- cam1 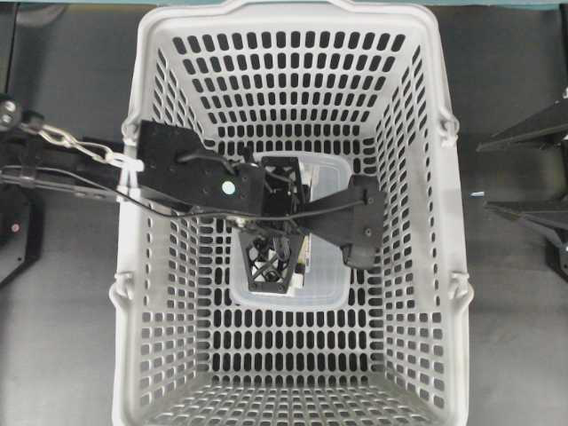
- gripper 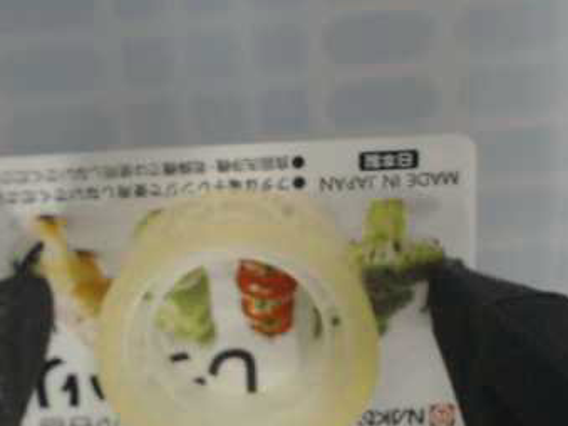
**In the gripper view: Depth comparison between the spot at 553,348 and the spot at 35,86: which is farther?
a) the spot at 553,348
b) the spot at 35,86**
b) the spot at 35,86

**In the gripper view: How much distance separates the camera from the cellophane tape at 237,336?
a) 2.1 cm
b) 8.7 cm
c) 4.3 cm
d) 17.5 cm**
d) 17.5 cm

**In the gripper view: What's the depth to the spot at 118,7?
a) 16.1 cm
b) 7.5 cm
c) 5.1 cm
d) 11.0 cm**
a) 16.1 cm

